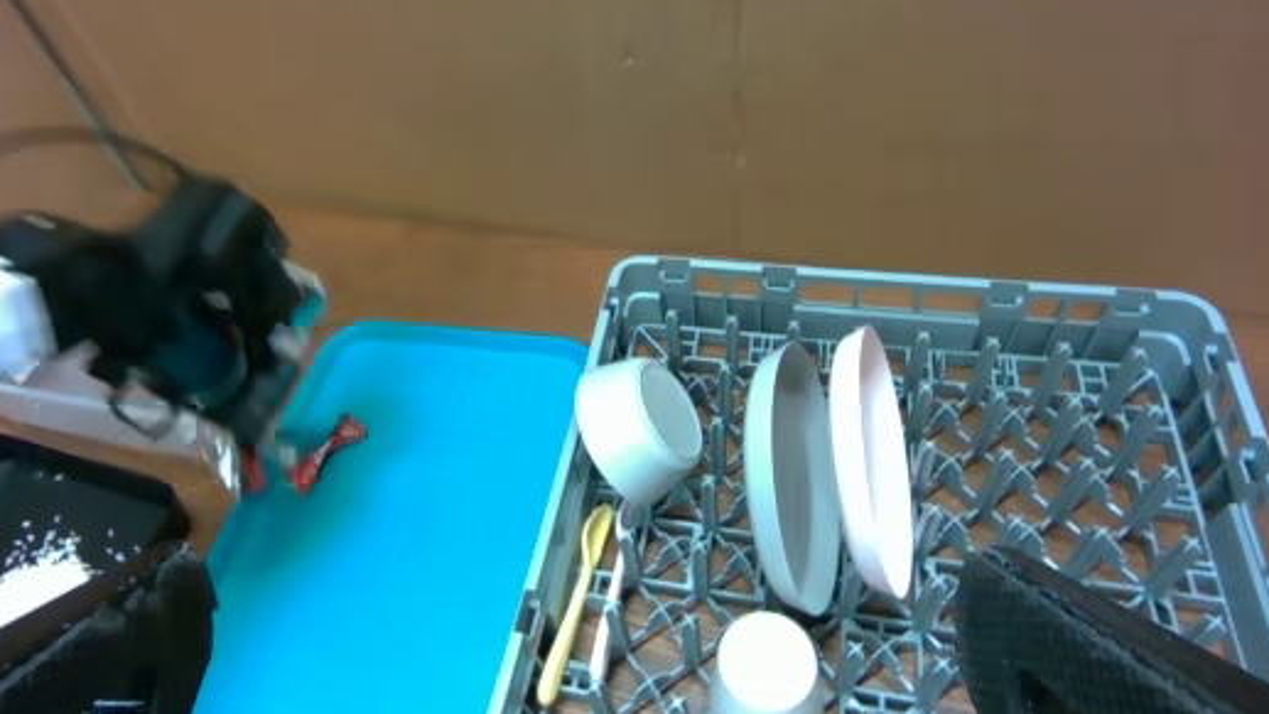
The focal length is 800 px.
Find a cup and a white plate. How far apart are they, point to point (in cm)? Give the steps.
Cup: pixel (641, 430), depth ≈ 58.6 cm
White plate: pixel (798, 550), depth ≈ 53.5 cm
Offset across the image ≈ 12.5 cm
Depth offset = 58.6 - 53.5 = 5.1 cm
Distance = √(offset across the image² + depth offset²) = √(12.5² + 5.1²) = 13.5 cm
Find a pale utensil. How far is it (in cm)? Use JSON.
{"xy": [597, 526], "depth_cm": 63.2}
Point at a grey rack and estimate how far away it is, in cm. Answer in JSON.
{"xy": [1093, 460], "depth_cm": 63.4}
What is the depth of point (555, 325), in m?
0.838
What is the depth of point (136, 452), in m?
0.796
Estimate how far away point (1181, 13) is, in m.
0.556
